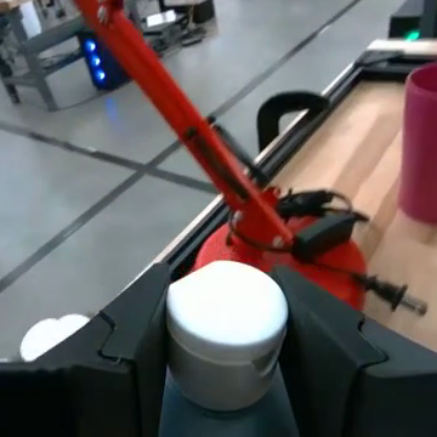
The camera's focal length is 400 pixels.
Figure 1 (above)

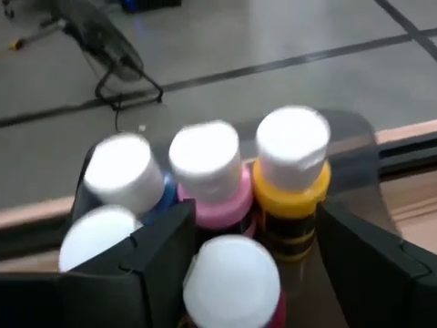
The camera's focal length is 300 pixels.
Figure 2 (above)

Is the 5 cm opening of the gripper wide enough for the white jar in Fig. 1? yes
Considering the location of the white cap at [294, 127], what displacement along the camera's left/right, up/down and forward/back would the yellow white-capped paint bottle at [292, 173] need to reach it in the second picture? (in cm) right 0.1 cm, up 1.7 cm and forward 0.3 cm
